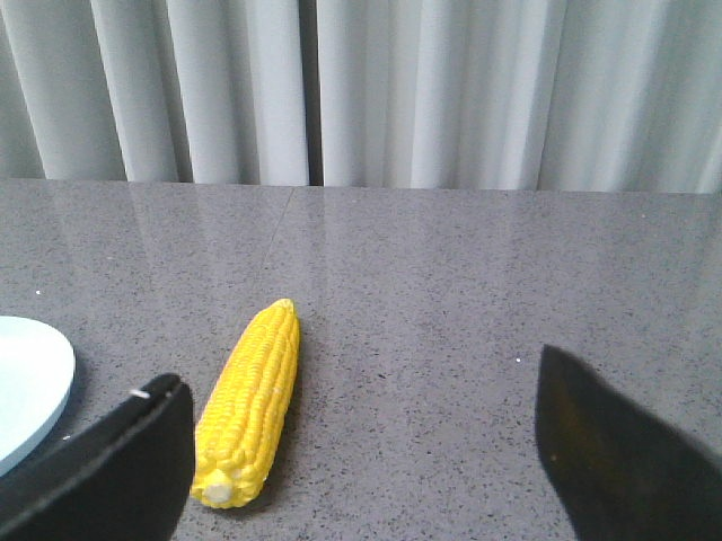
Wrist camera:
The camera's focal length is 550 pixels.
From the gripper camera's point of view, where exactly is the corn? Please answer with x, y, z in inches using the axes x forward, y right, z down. (12.0, -2.5, 3.7)
